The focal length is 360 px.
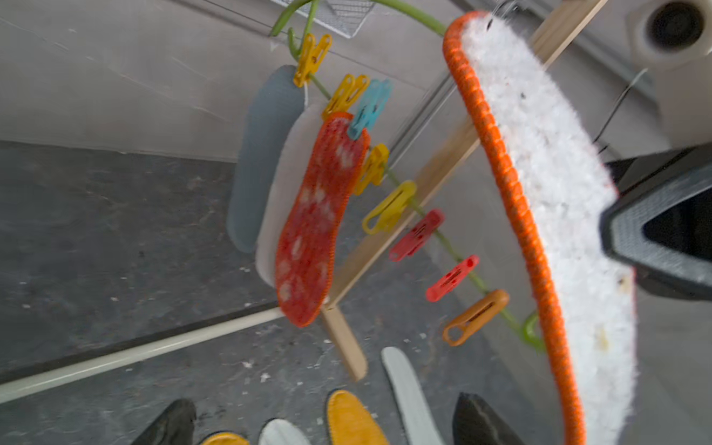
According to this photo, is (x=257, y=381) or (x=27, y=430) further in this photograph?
(x=257, y=381)

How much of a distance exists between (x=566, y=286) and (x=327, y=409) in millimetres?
380

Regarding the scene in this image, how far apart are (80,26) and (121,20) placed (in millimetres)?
44

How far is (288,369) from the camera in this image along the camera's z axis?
44.3 centimetres

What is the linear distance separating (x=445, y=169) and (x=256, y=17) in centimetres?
34.5

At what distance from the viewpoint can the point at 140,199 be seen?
0.468 meters

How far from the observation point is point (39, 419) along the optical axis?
10.94 inches

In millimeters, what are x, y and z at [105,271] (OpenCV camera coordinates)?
(-279, 51, 382)

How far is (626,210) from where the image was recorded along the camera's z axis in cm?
15.2

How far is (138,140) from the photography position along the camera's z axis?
0.528m

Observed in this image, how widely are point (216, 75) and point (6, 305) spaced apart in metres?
0.378

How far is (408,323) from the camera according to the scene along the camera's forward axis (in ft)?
2.096

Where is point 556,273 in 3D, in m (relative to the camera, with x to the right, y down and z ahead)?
(0.065, 0.016, 0.126)

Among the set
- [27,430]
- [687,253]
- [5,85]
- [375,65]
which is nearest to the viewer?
[687,253]

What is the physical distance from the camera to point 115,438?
0.300m

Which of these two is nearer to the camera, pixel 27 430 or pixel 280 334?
pixel 27 430

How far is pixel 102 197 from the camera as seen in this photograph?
0.433 m

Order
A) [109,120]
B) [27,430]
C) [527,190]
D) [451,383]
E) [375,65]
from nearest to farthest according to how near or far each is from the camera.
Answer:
[527,190], [27,430], [109,120], [451,383], [375,65]

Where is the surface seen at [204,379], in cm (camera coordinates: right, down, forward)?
(-16.2, 15.7, 37.6)

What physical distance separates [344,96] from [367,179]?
75 millimetres

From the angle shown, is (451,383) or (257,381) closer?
(257,381)

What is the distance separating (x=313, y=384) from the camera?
453 millimetres

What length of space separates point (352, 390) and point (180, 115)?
17.92 inches
